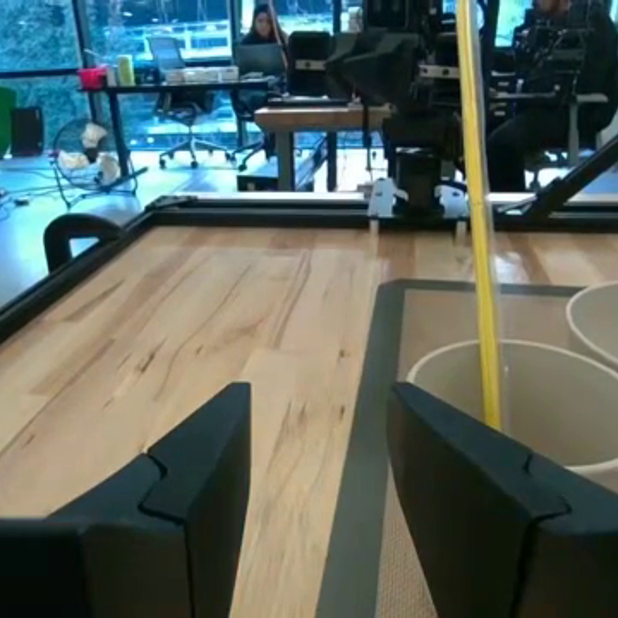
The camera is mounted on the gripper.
the white paper cup at pixel (579, 412) left or right of hand: Right
the white paper cup at pixel (579, 412) distance from lens: 218 millimetres
wrist image vertical delta from the gripper's centerline to the white paper cup at pixel (579, 412): 56 millimetres down
